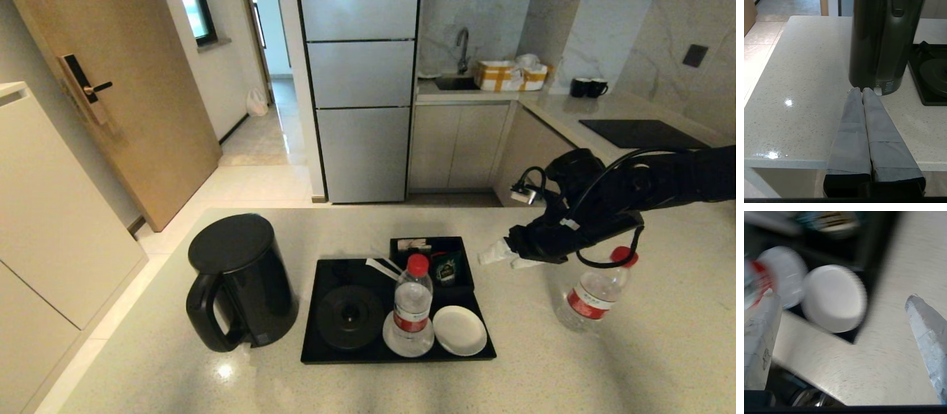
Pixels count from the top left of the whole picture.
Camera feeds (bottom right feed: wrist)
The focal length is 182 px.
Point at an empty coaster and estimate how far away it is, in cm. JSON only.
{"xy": [834, 298], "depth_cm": 27.8}
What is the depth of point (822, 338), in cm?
31.4
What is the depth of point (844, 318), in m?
0.283
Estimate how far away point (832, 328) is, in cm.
29.0
